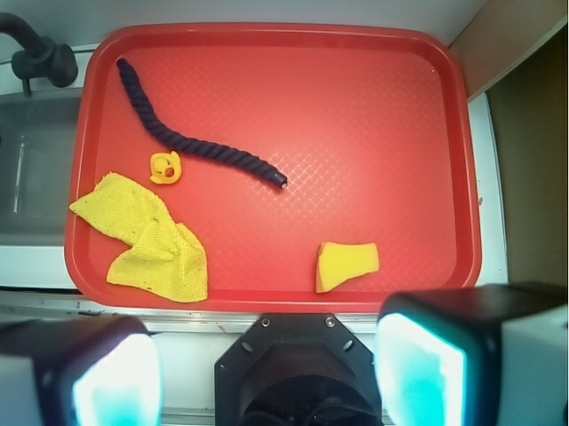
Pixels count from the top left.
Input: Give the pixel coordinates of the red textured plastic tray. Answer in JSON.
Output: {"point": [355, 106]}
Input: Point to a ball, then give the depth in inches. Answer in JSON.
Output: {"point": null, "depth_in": null}
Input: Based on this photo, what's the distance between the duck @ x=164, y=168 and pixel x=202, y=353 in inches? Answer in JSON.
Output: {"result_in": 7.2}
